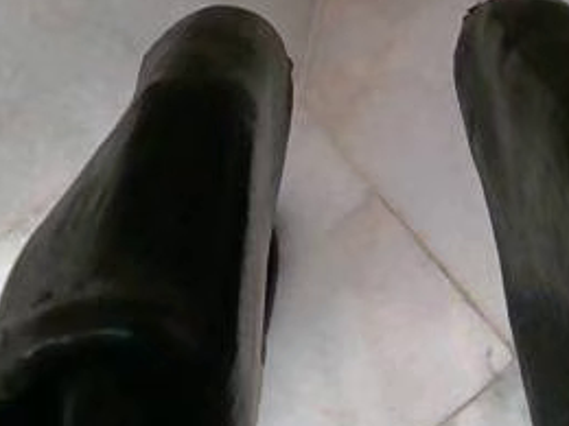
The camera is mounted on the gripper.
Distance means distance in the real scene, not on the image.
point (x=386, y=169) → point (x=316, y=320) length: 0.123m
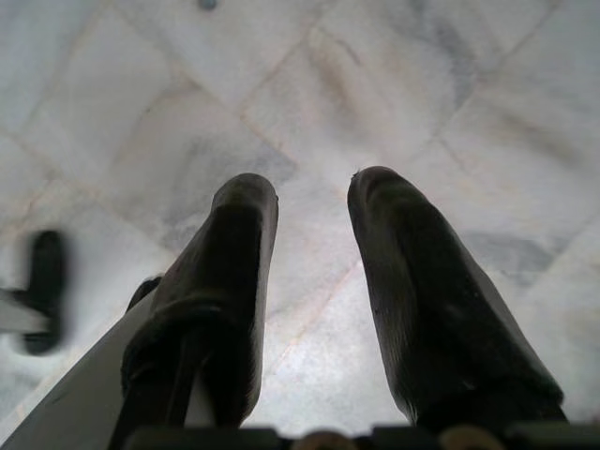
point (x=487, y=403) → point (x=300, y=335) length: 0.627m
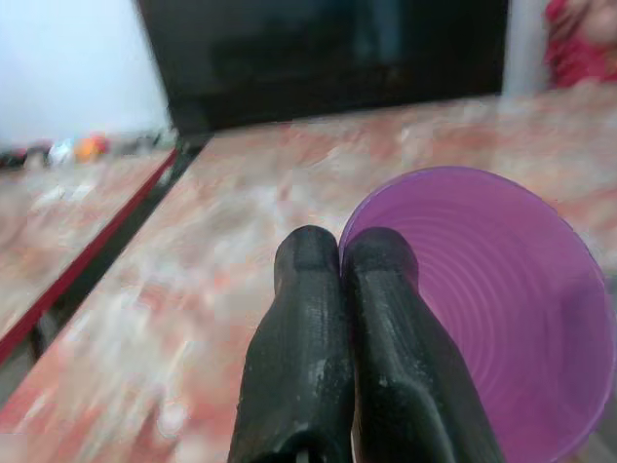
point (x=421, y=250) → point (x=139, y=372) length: 0.243m
